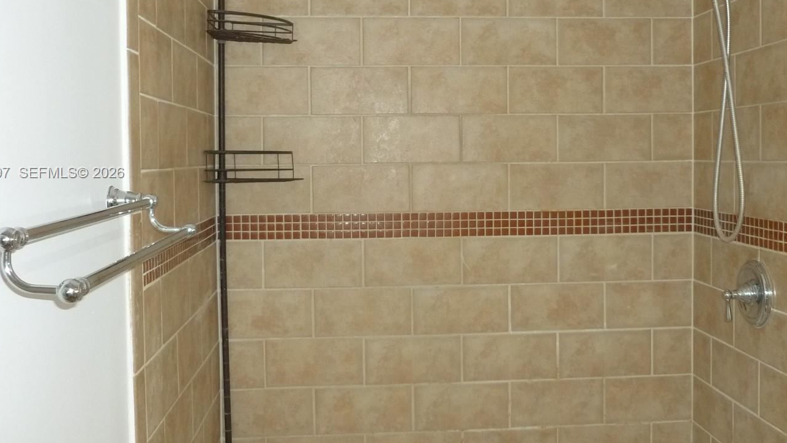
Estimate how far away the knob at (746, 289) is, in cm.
212.1
